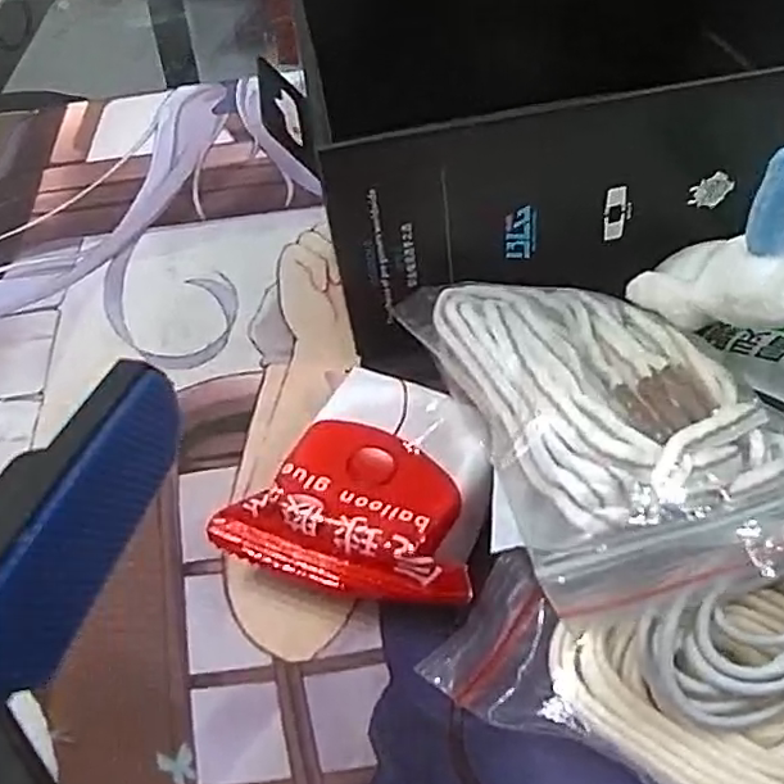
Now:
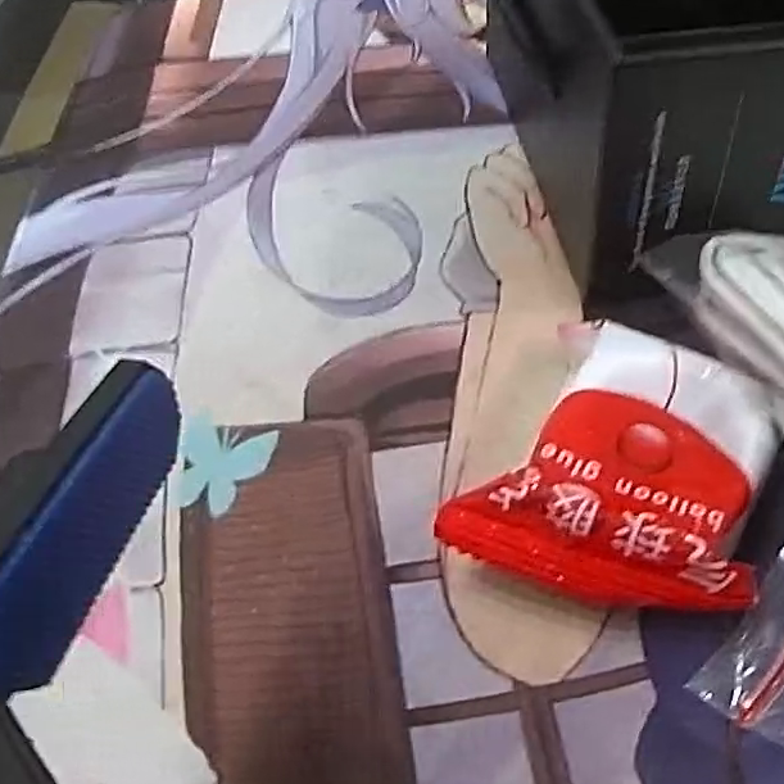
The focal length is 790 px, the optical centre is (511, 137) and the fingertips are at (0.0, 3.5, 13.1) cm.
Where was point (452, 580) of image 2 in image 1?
[231, 575]
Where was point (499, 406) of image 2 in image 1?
[283, 437]
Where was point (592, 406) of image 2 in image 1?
[329, 433]
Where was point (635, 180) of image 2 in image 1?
[366, 246]
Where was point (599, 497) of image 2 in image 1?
[324, 504]
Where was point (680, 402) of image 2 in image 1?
[408, 429]
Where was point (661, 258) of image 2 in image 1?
[408, 311]
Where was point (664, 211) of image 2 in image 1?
[402, 271]
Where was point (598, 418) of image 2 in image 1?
[333, 443]
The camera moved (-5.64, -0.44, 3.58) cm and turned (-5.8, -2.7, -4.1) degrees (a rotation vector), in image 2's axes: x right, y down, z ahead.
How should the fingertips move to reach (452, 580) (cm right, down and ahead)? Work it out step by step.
Same point in image 1: (231, 575)
Lens distortion: too large to triangulate
Estimated depth ≈ 14.3 cm
Right of the camera ≈ -1.2 cm
Down from the camera ≈ 9.1 cm
From the fingertips = (right, down, depth) - fingertips = (-1.2, 9.1, 14.3) - (0.0, 3.5, 13.1) = (-1.2, 5.6, 1.2) cm
Between the fingers? no
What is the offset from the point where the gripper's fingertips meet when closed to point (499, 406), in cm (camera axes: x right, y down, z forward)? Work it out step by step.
Same point in image 1: (283, 437)
Lens distortion: too large to triangulate
Estimated depth ≈ 17.7 cm
Right of the camera ≈ -0.3 cm
Down from the camera ≈ 6.3 cm
From the fingertips = (right, down, depth) - fingertips = (-0.3, 6.3, 17.7) - (0.0, 3.5, 13.1) = (-0.3, 2.8, 4.6) cm
Between the fingers? no
